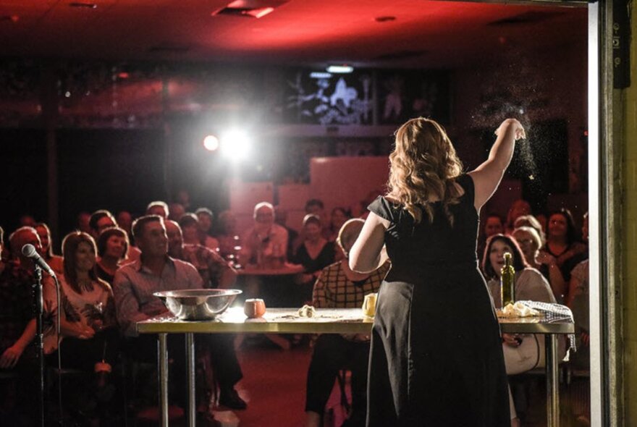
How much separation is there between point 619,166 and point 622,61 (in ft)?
1.55

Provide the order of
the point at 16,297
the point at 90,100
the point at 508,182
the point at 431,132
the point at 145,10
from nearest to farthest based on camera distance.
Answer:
the point at 431,132, the point at 508,182, the point at 16,297, the point at 145,10, the point at 90,100

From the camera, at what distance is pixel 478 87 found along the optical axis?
177 inches

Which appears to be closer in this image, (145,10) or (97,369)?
(97,369)

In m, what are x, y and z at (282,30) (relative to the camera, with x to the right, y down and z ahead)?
(-0.38, -1.94, 9.16)

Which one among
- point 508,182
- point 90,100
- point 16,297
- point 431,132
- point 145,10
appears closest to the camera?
point 431,132

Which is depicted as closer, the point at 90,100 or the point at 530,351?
the point at 530,351

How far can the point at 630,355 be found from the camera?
3992mm

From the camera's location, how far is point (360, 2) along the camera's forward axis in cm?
756

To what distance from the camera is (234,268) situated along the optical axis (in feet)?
29.8

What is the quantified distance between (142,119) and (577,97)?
8303 millimetres

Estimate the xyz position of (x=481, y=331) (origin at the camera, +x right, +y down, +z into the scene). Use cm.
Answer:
(66, 48, 353)

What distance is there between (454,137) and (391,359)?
8678 mm

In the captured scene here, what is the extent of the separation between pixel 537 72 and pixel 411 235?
57.4 inches

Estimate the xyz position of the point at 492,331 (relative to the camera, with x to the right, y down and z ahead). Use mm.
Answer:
(713, 482, 3561)

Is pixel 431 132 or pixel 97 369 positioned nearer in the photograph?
pixel 431 132

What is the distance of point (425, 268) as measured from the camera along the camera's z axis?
3.52m

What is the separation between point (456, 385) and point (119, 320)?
274 centimetres

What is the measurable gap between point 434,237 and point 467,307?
1.04 feet

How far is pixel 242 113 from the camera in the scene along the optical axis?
12141 millimetres

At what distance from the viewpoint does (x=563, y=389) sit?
553 cm

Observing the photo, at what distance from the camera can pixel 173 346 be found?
225 inches

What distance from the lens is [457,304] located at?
138 inches
